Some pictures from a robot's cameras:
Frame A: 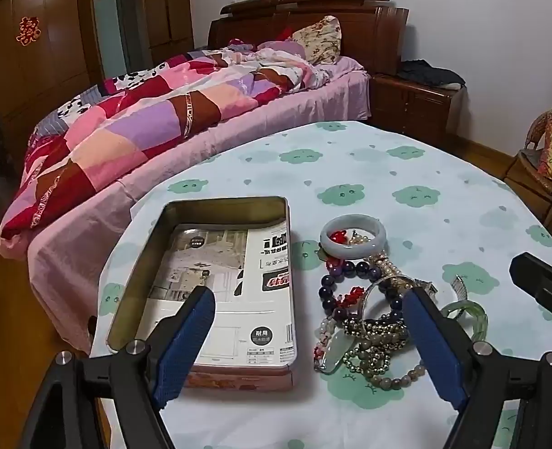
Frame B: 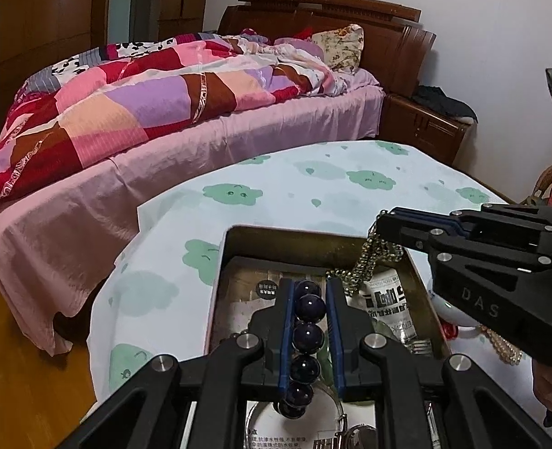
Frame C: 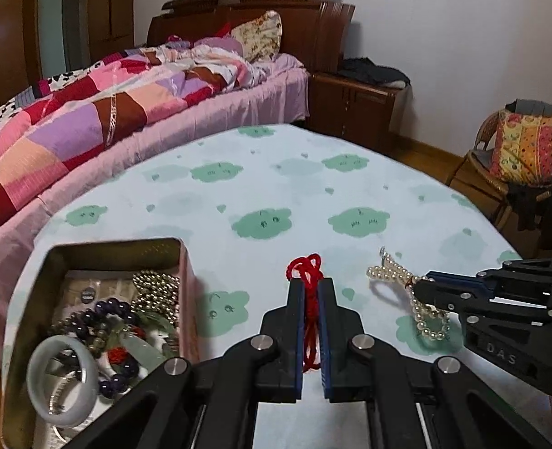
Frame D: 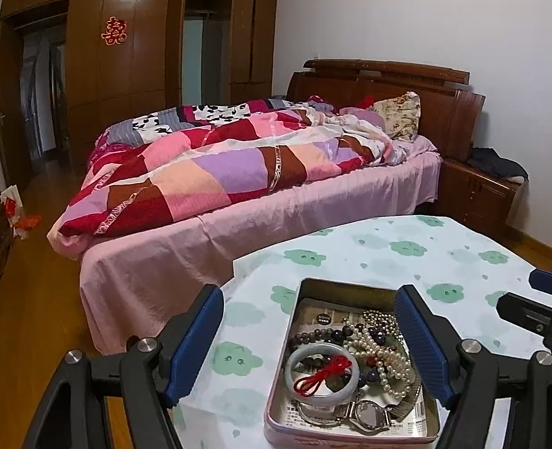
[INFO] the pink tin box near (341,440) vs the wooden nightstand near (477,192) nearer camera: The pink tin box
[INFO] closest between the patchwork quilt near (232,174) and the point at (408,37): The patchwork quilt near (232,174)
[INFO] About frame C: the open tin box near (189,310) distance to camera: 19.4 cm
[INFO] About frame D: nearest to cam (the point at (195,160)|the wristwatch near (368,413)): The wristwatch near (368,413)
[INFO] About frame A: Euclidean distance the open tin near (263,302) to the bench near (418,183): 28.4 cm
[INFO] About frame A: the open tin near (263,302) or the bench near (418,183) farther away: The bench
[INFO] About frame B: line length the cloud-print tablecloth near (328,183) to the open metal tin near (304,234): 15.1 cm
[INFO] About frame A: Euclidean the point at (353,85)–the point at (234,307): 153.1 cm
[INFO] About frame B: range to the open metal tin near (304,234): 21.9 cm
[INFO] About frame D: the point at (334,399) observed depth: 21.0 cm
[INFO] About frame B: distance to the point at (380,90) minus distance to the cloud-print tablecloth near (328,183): 113.1 cm
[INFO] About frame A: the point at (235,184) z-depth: 41.9 cm
